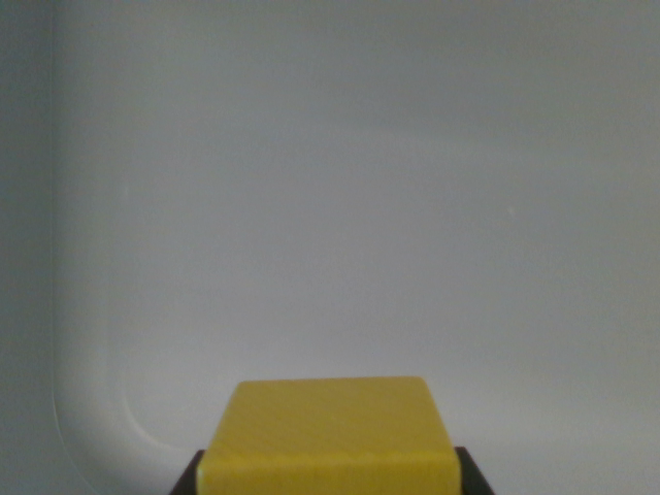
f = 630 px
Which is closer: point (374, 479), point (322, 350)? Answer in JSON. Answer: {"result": "point (374, 479)"}
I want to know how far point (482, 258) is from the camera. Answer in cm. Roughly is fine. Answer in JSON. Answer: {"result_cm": 40}
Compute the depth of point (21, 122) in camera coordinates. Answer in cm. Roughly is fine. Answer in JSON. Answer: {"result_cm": 35}
